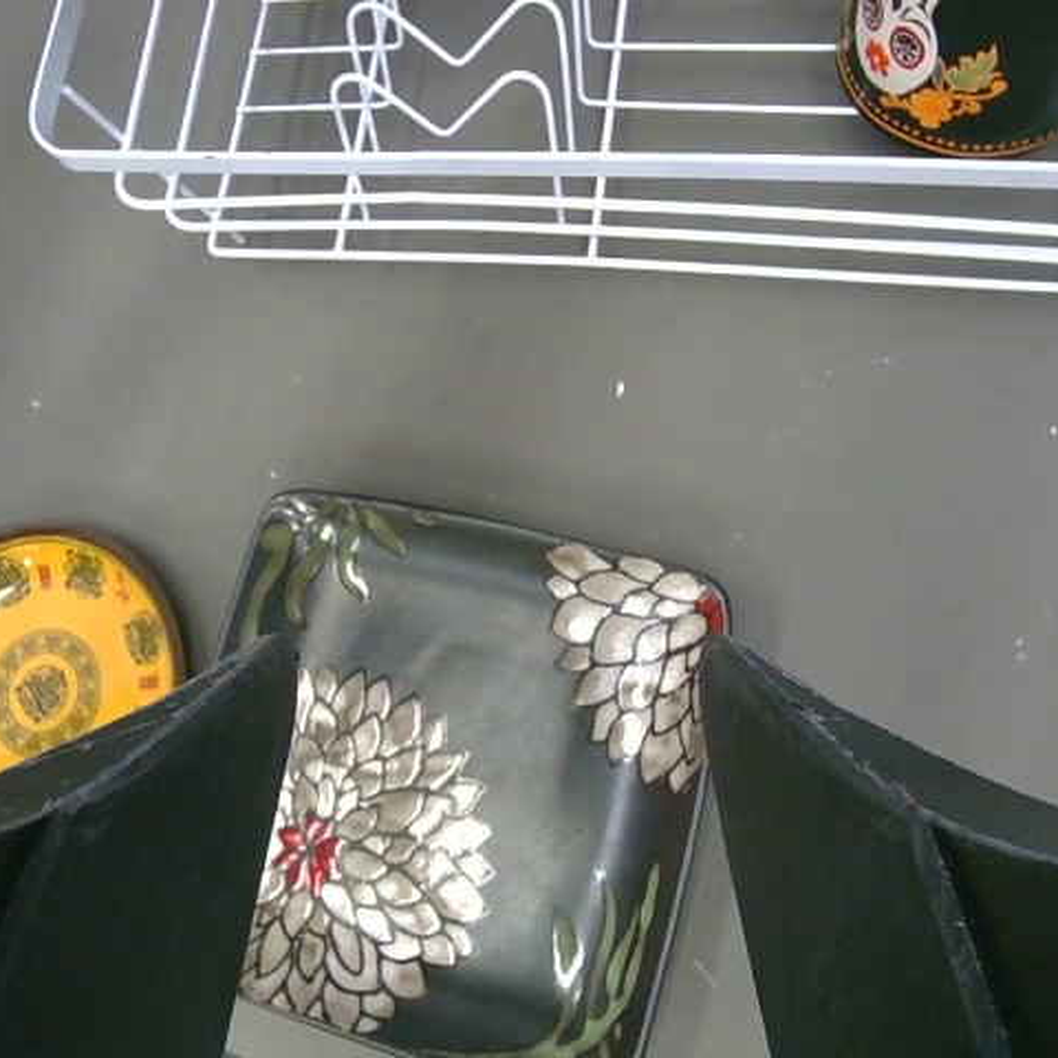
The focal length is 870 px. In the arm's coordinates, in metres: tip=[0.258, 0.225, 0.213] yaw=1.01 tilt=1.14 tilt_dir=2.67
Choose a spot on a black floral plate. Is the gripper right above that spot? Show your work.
Black floral plate: at (470, 891)
Spot straight below the gripper: (589, 714)
Error right in the image ≈ -0.046 m
Error up in the image ≈ -0.066 m
Image right, in the arm's axes = (cos(yaw), sin(yaw)) = (cos(1.01), sin(1.01)) = (0.532, 0.847)
Image up, in the arm's axes = (-sin(yaw), cos(yaw)) = (-0.847, 0.532)
Move = error right * image right + error up * image up = -0.046 * (0.532, 0.847) + (-0.066) * (-0.847, 0.532) = (0.031, -0.074) m
New position = tip + move = (0.258, 0.225) + (0.031, -0.074) = (0.289, 0.151) m
Distance to move = sqrt(0.031^2 + (-0.074)^2) = 0.080 m
Lined up (within 0.02 m)? 0.080 >= 0.02, so no
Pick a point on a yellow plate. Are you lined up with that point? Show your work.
Yellow plate: at (40, 638)
Spot straight below the gripper: (589, 714)
Error right in the image ≈ -0.243 m
Error up in the image ≈ 0.033 m
Image right, in the arm's axes = (cos(yaw), sin(yaw)) = (cos(1.01), sin(1.01)) = (0.532, 0.847)
Image up, in the arm's axes = (-sin(yaw), cos(yaw)) = (-0.847, 0.532)
Move = error right * image right + error up * image up = -0.243 * (0.532, 0.847) + 0.033 * (-0.847, 0.532) = (-0.157, -0.188) m
New position = tip + move = (0.258, 0.225) + (-0.157, -0.188) = (0.101, 0.037) m
Distance to move = sqrt((-0.157)^2 + (-0.188)^2) = 0.245 m
Lined up (within 0.02 m)? 0.245 >= 0.02, so no
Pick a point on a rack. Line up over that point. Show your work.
Rack: at (574, 133)
Spot straight below the gripper: (589, 714)
Error right in the image ≈ -0.002 m
Error up in the image ≈ 0.256 m
Image right, in the arm's axes = (cos(yaw), sin(yaw)) = (cos(1.01), sin(1.01)) = (0.532, 0.847)
Image up, in the arm's axes = (-sin(yaw), cos(yaw)) = (-0.847, 0.532)
Move = error right * image right + error up * image up = -0.002 * (0.532, 0.847) + 0.256 * (-0.847, 0.532) = (-0.218, 0.134) m
New position = tip + move = (0.258, 0.225) + (-0.218, 0.134) = (0.040, 0.359) m
Distance to move = sqrt((-0.218)^2 + 0.134^2) = 0.256 m
Lined up before the move (within 0.02 m)? 0.256 >= 0.02, so no
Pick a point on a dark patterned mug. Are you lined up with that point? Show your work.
Dark patterned mug: at (970, 78)
Spot straight below the gripper: (589, 714)
Error right in the image ≈ 0.135 m
Error up in the image ≈ 0.198 m
Image right, in the arm's axes = (cos(yaw), sin(yaw)) = (cos(1.01), sin(1.01)) = (0.532, 0.847)
Image up, in the arm's axes = (-sin(yaw), cos(yaw)) = (-0.847, 0.532)
Move = error right * image right + error up * image up = 0.135 * (0.532, 0.847) + 0.198 * (-0.847, 0.532) = (-0.096, 0.220) m
New position = tip + move = (0.258, 0.225) + (-0.096, 0.220) = (0.162, 0.445) m
Distance to move = sqrt((-0.096)^2 + 0.220^2) = 0.240 m
Lined up (within 0.02 m)? 0.240 >= 0.02, so no
